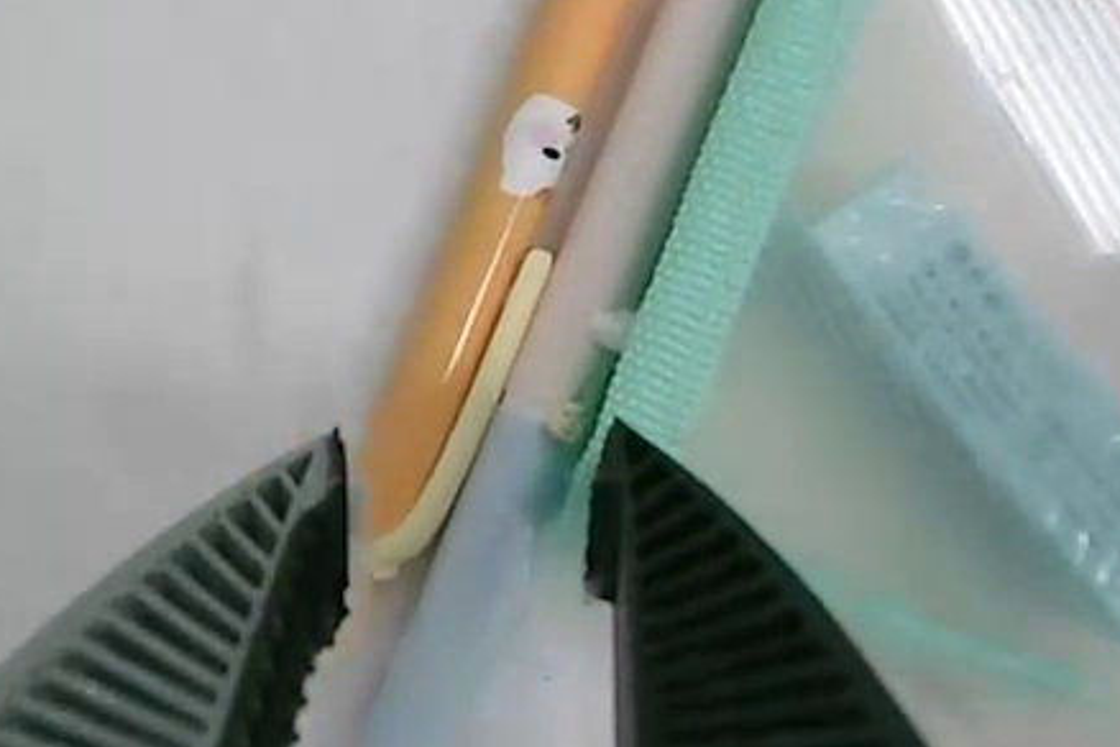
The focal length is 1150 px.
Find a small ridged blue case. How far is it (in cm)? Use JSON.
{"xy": [1016, 392], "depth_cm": 15.2}
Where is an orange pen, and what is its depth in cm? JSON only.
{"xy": [571, 108], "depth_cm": 16.0}
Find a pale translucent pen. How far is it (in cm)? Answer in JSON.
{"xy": [479, 599], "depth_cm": 15.2}
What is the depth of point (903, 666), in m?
0.150
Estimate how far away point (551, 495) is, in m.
0.153
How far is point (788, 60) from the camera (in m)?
0.149
